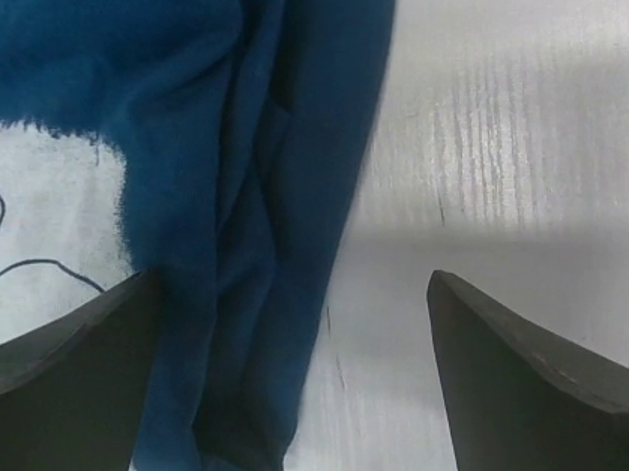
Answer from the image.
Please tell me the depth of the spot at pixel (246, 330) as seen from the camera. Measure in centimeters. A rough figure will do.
17 centimeters
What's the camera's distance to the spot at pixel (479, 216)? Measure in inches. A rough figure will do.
6 inches
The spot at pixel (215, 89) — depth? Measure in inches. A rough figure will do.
6 inches
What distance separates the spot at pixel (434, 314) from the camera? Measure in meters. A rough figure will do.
0.15 meters
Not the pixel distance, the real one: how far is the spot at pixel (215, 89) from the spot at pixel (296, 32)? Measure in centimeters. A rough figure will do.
3 centimeters
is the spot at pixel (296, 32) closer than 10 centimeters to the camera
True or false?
false
